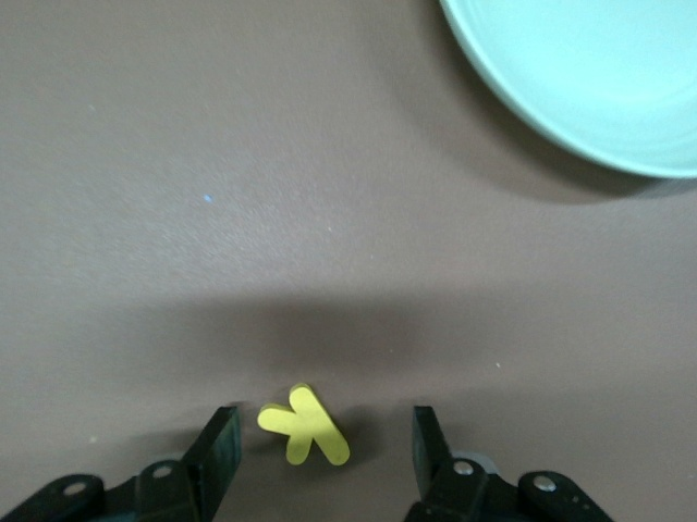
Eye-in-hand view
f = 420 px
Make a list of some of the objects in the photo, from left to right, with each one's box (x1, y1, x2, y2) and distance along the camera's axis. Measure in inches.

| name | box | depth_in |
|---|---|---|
| yellow letter K | [258, 383, 350, 465] | 6.2 |
| turquoise plate | [441, 0, 697, 178] | 7.2 |

